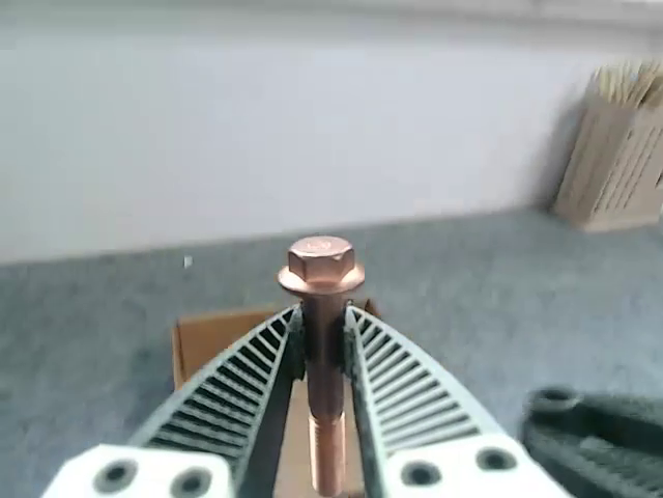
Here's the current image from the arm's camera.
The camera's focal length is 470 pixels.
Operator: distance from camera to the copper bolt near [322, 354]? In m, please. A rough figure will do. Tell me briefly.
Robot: Its depth is about 0.12 m.
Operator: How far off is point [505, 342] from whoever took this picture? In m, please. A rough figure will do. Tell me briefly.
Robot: Roughly 0.43 m from the viewpoint.
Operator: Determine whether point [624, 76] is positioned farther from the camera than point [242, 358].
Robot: Yes.
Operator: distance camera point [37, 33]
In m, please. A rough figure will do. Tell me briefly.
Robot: That's 0.36 m.
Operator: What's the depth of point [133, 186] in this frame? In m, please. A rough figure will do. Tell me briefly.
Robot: Roughly 0.46 m.
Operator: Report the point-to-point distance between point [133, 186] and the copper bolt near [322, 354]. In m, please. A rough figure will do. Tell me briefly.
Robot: The distance is about 0.39 m.
